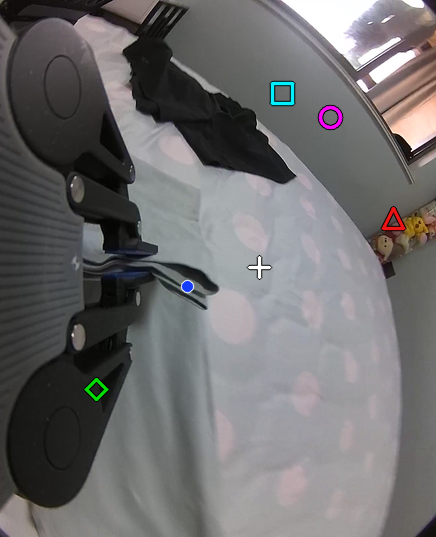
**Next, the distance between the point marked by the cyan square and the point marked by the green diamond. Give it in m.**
~1.609 meters

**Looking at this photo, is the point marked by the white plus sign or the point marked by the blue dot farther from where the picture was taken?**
The point marked by the white plus sign is further.

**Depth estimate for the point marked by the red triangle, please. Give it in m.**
Roughly 1.634 meters from the viewpoint.

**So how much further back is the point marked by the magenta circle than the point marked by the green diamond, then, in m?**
The point marked by the magenta circle is farther by 1.168 meters.

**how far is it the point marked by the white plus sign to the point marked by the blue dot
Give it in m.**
0.235 meters

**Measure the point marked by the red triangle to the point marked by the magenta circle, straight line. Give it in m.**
Around 1.007 meters.

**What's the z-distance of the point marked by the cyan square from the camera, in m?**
It's 1.197 meters away.

